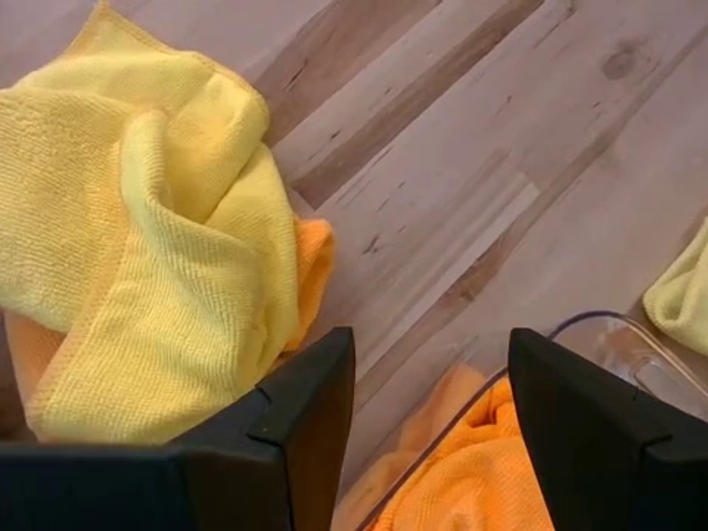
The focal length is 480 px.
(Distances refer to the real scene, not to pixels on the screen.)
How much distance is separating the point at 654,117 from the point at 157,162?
12.21 inches

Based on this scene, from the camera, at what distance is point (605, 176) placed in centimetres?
30.2

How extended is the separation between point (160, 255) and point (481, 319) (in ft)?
0.603

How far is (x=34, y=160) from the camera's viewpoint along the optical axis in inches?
8.77

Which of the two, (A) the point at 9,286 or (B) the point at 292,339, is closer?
(A) the point at 9,286

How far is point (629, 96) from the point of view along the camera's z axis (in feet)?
1.013

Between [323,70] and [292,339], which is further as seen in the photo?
[323,70]

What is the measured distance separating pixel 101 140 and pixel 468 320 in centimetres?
22.0

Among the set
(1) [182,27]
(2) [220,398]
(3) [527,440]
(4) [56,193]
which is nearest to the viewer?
(3) [527,440]

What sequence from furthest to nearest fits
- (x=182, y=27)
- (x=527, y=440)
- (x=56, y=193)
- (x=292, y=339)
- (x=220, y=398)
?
(x=182, y=27) > (x=292, y=339) > (x=56, y=193) > (x=220, y=398) > (x=527, y=440)

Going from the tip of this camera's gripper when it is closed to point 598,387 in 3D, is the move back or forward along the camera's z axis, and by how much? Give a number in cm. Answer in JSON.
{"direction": "back", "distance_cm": 3.5}

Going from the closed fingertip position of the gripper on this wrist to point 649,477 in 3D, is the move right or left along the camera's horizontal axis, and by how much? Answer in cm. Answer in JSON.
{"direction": "right", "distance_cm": 1.7}

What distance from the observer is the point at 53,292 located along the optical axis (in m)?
0.210

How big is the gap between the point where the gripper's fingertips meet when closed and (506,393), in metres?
0.167

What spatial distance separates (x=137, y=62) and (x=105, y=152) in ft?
0.181

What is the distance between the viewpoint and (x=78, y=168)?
0.772 ft

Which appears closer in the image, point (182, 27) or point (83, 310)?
point (83, 310)

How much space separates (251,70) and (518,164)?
0.570ft

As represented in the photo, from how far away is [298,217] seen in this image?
284 millimetres

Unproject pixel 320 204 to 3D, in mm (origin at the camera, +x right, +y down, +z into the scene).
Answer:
(-19, -36, 286)

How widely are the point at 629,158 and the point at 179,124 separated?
0.920ft

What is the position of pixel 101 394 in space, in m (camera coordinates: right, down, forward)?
(-0.096, 0.050, 0.190)

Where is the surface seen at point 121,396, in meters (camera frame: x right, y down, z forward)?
(-0.089, 0.050, 0.191)

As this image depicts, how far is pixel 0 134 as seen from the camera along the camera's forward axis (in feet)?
0.717

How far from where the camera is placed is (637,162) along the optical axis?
1.001ft

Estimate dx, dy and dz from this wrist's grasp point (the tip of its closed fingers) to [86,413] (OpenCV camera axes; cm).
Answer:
(-12.0, 3.6, 7.9)

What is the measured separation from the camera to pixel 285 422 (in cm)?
6.4
